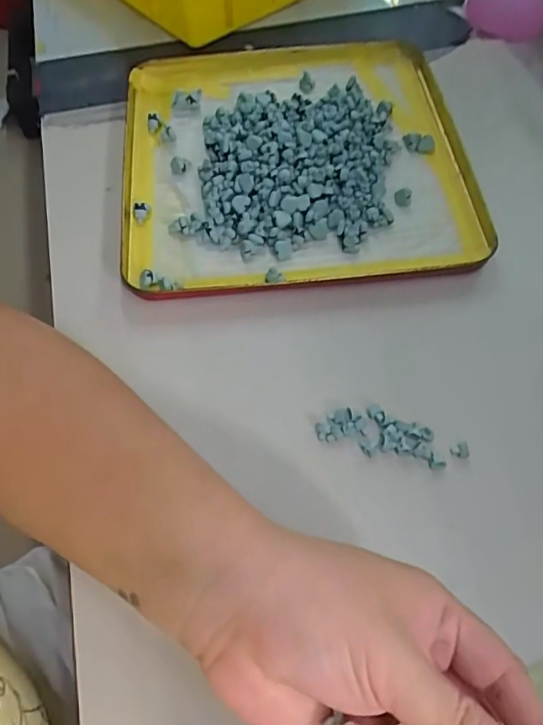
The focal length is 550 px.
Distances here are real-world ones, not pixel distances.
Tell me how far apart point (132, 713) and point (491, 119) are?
454mm

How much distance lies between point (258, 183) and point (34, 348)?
0.186 meters

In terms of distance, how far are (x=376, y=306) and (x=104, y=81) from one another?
0.316m

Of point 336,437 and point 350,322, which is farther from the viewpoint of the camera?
point 350,322

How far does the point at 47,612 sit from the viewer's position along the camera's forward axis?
38.8cm

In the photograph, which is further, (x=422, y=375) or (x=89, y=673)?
(x=422, y=375)

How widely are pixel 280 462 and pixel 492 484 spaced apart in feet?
0.364

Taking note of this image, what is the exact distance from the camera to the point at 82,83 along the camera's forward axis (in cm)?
46.2

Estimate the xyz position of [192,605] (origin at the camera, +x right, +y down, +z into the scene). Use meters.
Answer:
(-0.027, 0.084, 0.192)

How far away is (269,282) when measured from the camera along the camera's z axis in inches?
13.46

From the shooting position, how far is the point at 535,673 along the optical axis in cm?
24.1

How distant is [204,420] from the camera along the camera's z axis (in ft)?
1.036

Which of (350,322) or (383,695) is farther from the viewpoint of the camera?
(350,322)

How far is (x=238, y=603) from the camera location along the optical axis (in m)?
0.181

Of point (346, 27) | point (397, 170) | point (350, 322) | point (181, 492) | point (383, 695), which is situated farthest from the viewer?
point (346, 27)

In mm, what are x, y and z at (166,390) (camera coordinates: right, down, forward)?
(-62, 16, 323)

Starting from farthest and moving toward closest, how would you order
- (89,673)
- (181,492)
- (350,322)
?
1. (350,322)
2. (89,673)
3. (181,492)

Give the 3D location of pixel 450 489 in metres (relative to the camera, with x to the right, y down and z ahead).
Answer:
(0.092, 0.066, 0.286)

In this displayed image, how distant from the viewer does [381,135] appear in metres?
0.407

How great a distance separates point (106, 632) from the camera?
243mm

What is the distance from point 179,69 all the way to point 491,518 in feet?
1.369

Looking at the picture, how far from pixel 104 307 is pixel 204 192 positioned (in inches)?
4.17

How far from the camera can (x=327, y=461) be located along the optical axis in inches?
11.60
